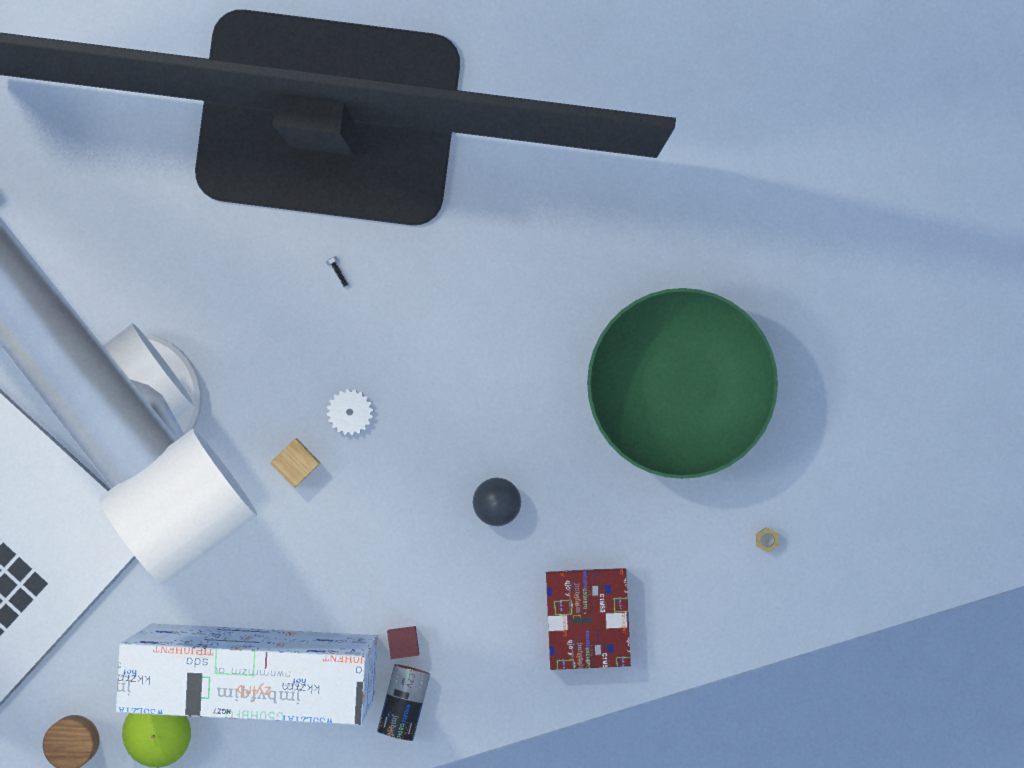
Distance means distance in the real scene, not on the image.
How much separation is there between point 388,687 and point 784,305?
1.588 feet

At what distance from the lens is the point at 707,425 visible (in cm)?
329.0

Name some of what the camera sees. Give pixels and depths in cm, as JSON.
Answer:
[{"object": "box", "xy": [247, 674], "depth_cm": 302.3}]

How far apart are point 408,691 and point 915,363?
0.53 metres

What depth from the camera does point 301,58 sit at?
3.29 metres

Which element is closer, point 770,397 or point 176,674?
point 176,674

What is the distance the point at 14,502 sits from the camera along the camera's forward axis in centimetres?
328.4

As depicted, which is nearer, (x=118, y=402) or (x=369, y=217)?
(x=118, y=402)

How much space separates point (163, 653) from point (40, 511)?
311 mm

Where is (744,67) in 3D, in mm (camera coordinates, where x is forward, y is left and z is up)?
(3298, -205, 279)

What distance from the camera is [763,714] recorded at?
3.96 m

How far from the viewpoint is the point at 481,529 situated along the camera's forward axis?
3.30 m

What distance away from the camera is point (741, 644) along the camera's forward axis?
3296mm

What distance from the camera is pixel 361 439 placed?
3.30 meters

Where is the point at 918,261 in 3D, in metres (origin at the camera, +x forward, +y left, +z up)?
(3.297, -0.358, 0.108)

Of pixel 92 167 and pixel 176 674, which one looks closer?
pixel 176 674

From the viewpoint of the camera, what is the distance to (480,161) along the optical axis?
10.818 feet

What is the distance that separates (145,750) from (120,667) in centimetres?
23.7
